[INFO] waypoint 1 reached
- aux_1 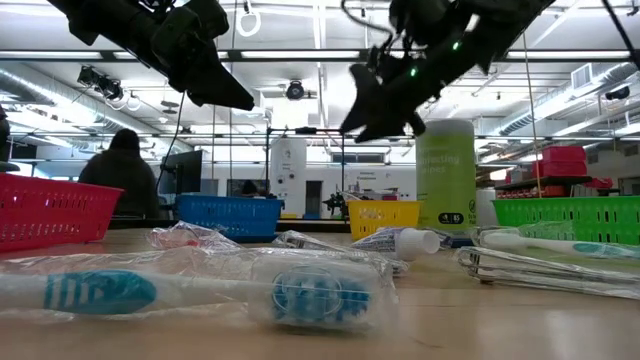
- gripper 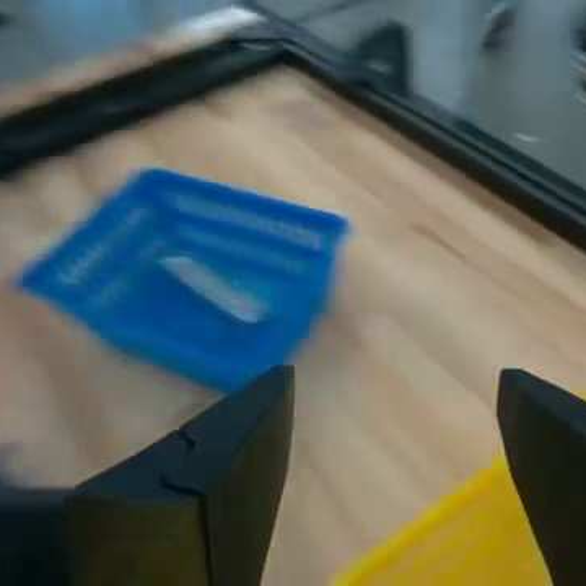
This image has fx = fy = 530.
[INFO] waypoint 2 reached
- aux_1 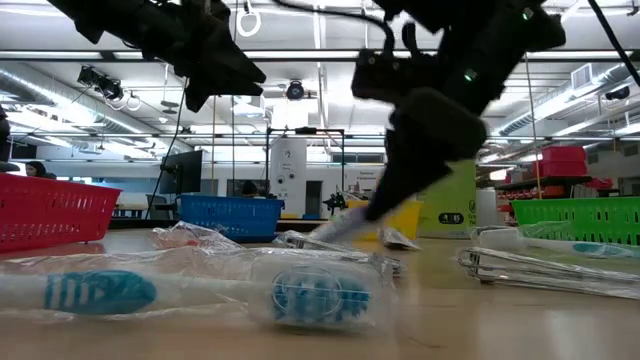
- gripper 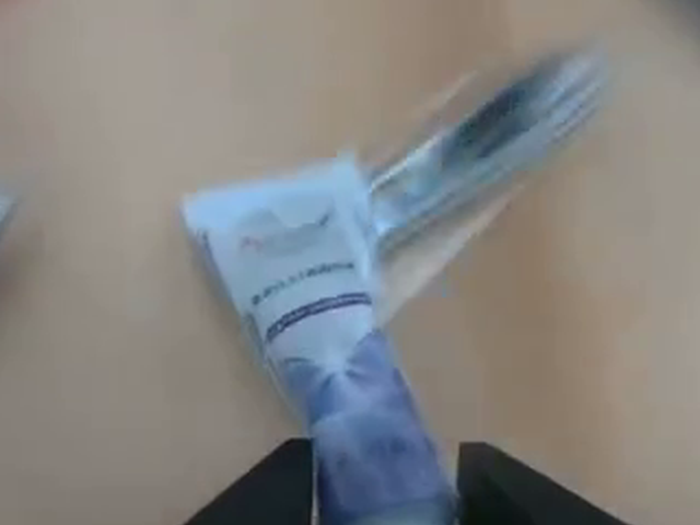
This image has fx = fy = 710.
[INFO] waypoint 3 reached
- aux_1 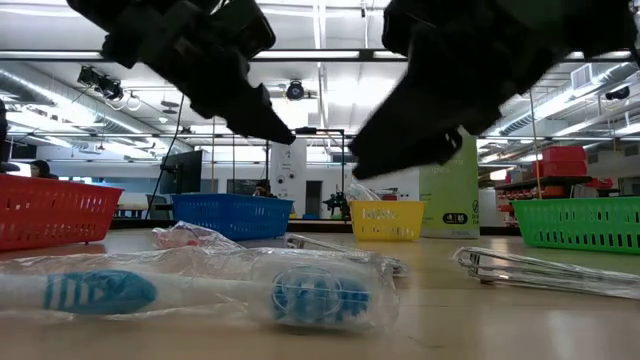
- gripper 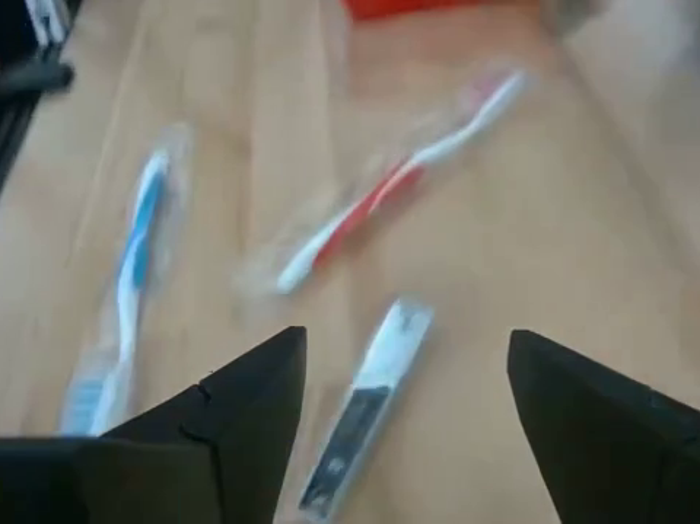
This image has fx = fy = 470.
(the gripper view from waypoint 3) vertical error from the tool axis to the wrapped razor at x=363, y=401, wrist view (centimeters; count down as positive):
4.6
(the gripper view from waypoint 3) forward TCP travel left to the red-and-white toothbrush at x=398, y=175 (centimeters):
12.5
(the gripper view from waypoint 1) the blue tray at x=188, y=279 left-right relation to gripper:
left
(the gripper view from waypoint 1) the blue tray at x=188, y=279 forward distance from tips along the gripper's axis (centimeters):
22.5
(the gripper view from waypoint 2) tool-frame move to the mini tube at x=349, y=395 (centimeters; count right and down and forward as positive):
[-0.8, -1.0, 0.4]
